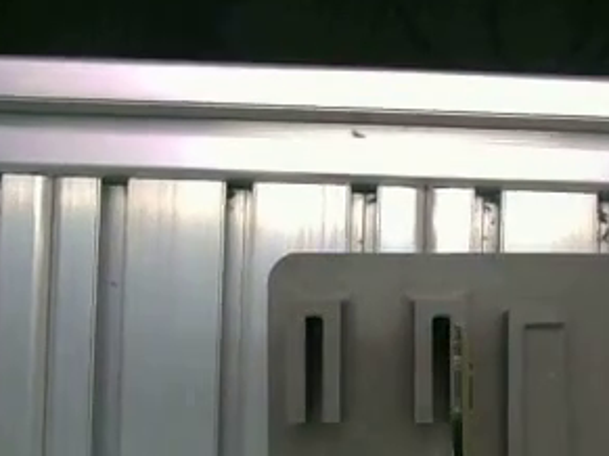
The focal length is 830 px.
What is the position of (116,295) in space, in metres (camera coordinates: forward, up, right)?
(0.275, -0.022, -0.059)

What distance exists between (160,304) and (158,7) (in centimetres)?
94.8

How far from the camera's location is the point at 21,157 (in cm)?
27.9

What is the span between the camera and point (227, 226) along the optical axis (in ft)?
0.90

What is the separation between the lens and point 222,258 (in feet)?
0.89

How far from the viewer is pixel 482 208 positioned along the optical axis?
266mm

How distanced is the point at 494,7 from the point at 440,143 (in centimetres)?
91.0

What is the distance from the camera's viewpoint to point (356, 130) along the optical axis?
0.27m

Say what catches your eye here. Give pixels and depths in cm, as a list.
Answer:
- grey fixture plate (584, 398): 24.6 cm

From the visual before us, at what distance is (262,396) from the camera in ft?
0.87

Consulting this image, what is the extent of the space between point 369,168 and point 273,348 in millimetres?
65

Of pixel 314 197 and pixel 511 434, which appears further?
pixel 314 197

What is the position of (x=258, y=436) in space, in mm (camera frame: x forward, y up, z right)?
(264, -66, -14)

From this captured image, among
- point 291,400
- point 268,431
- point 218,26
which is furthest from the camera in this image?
point 218,26

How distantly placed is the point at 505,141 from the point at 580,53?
2.977ft

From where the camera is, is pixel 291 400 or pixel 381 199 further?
pixel 381 199

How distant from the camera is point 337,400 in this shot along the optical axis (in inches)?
9.17

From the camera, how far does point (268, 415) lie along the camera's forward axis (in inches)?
10.18
